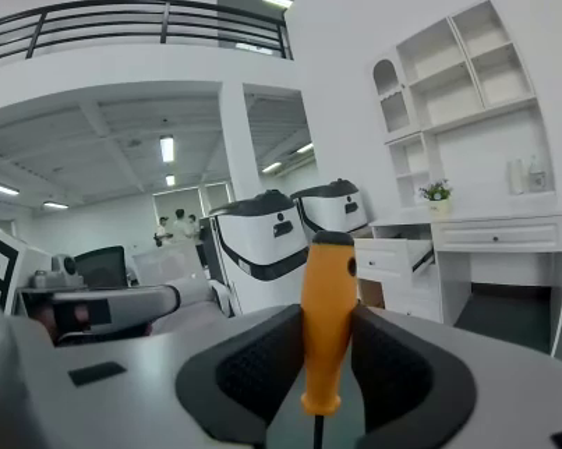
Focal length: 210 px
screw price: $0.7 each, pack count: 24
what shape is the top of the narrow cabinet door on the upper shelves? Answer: it's rounded into an arch at the top.
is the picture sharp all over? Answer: no, it looks rather soft and blurry, especially toward the bottom left.
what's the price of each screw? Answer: $0.7 each
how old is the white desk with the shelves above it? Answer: i can't tell its age from a photo.
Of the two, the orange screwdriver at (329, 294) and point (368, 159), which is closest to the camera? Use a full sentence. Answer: For the orange screwdriver at (329, 294) versus point (368, 159), closer to the camera is the orange screwdriver at (329, 294).
